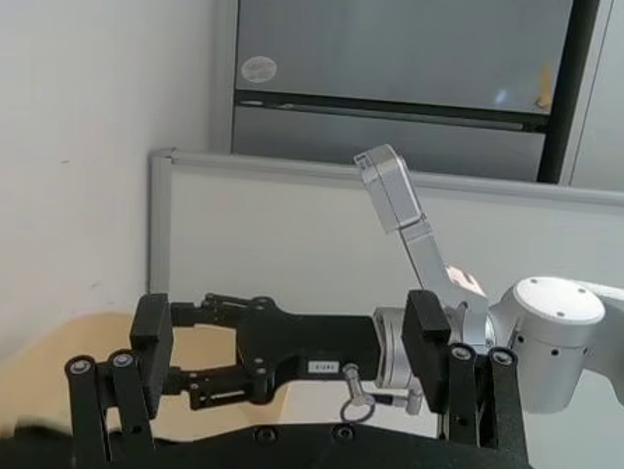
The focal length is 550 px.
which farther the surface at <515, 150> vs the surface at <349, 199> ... The surface at <515, 150>.
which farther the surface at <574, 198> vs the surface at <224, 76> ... The surface at <224, 76>.
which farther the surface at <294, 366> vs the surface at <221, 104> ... The surface at <221, 104>.
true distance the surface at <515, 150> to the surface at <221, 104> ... 62.3 cm.
